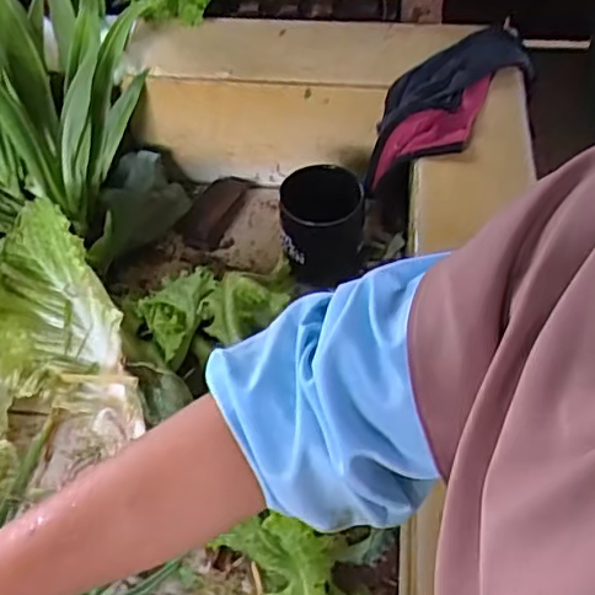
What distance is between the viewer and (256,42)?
0.732 meters

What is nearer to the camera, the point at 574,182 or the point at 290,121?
the point at 574,182

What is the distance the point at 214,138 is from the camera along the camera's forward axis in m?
0.765

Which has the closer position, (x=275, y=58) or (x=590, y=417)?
(x=590, y=417)

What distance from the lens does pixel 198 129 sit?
75.8 cm

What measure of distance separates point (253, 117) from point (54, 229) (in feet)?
0.739

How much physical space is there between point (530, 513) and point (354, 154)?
56.6cm

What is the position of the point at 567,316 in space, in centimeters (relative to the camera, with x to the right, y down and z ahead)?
(9.6, 0.7, 25.6)

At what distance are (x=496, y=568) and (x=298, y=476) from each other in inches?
5.27

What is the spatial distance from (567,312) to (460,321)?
52 millimetres

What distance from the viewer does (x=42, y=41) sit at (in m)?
0.708

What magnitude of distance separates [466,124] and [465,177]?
0.164ft

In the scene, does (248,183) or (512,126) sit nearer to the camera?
(512,126)

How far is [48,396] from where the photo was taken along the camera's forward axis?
0.639 m

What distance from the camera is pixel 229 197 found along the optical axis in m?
0.782

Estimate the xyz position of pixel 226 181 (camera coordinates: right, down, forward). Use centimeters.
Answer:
(-7.8, -12.8, 80.5)

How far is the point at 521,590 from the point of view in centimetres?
23.5

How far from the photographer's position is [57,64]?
0.712 m

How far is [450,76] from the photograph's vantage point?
0.665 meters

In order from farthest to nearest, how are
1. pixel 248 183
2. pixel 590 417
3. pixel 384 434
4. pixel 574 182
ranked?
1. pixel 248 183
2. pixel 384 434
3. pixel 574 182
4. pixel 590 417

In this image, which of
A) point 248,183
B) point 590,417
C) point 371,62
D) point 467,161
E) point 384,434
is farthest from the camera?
point 248,183

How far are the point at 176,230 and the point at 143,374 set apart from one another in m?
0.190

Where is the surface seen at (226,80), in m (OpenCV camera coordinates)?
(-0.068, -0.209, 0.705)
